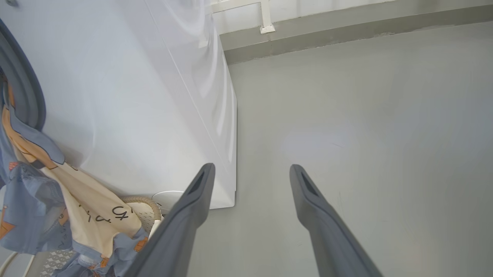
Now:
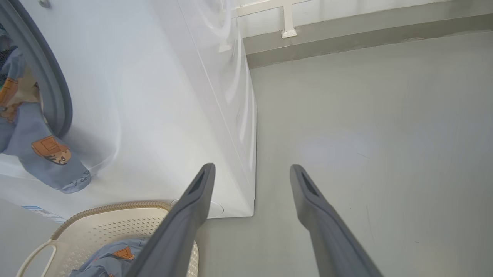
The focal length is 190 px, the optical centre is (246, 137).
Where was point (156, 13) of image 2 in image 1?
[121, 12]
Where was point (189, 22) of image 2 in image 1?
[157, 20]
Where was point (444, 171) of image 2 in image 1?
[408, 156]
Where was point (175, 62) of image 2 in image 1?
[144, 58]
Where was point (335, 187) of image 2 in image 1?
[310, 175]
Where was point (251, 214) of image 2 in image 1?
[232, 204]
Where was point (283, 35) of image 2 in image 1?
[262, 31]
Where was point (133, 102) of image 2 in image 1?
[105, 98]
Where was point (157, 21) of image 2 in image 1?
[123, 19]
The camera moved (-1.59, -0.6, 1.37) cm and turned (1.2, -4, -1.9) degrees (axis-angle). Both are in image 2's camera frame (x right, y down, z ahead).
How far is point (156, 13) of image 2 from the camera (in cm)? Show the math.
Match in image 1: (121, 12)
Lens distortion: too large to triangulate
Depth by eye ≈ 12.4 cm
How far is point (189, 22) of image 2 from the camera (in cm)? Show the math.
Match in image 1: (157, 20)
Lens distortion: small
Corrected for the turn = (157, 20) rotated by (-1.2, 4, 1.9) degrees = (177, 26)
Parallax in x = 177 - 189 = -12 px
Pixels from centre = 177 - 246 = -69 px
Depth = (focal length × move right - pixels from centre × move ahead) / parallax = (190 × (-1.59) - (-69) × 1.37) / (-12) = (-302.1 - (-94.53)) / (-12) = -207.57 / (-12) = 17.3 cm
